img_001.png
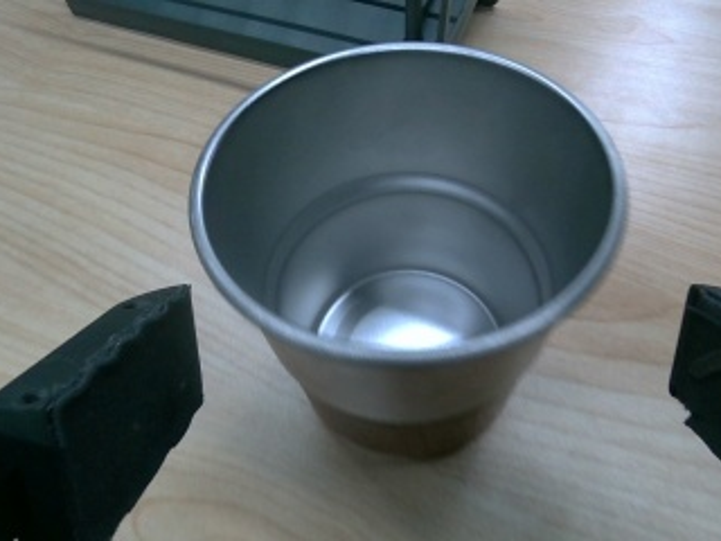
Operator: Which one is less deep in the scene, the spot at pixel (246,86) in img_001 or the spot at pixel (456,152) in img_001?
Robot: spot at pixel (456,152) in img_001
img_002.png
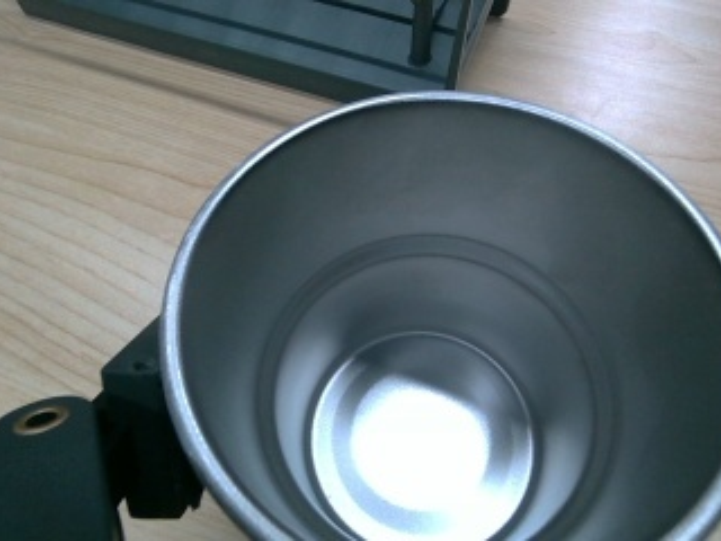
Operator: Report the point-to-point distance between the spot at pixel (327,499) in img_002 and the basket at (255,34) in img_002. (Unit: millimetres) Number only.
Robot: 192
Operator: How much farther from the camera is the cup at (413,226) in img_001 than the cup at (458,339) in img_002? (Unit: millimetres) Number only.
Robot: 23
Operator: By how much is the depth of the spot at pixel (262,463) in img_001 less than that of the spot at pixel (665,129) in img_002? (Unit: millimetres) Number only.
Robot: 51
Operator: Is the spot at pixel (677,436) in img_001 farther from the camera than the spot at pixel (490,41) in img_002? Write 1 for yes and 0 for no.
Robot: 0
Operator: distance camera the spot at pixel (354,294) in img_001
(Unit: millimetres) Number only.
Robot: 161
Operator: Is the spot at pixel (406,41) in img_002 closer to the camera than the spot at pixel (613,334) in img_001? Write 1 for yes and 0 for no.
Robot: 0
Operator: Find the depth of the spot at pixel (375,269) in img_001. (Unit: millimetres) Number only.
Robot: 159
